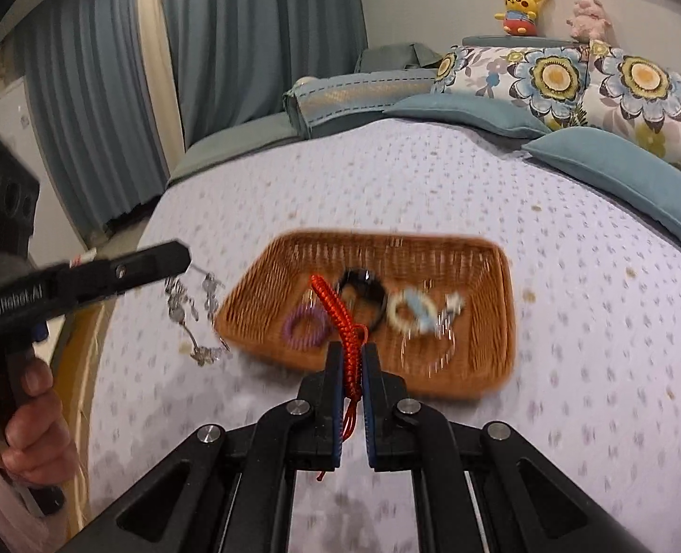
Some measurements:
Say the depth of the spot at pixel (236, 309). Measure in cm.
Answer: roughly 30.6 cm
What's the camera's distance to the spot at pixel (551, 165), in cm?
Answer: roughly 53.1 cm
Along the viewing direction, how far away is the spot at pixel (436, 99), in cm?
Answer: roughly 83.6 cm
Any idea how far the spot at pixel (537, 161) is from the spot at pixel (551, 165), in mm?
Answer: roughly 54 mm
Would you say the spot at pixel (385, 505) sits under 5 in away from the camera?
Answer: no
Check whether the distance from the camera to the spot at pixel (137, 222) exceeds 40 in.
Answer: yes
